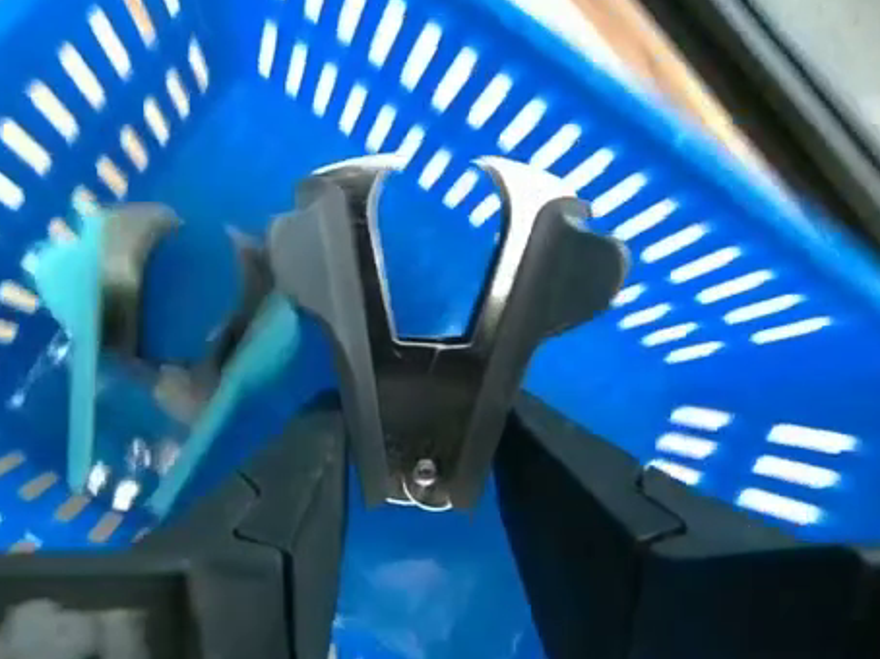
### In gripper-forward terms, how far away is the blue basket @ (764, 338) from the tips?
2.6 cm

### Which vertical adjustment, up or down in the camera picture, aims the jaws straight at the staple remover @ (425, 400)?
a: down
b: up
b

### gripper axis vs the blue basket @ (764, 338): inside 4 cm?
a: Yes
b: No
b

### left/right distance from the fingertips to the staple remover @ (425, 400)
0.3 cm to the left

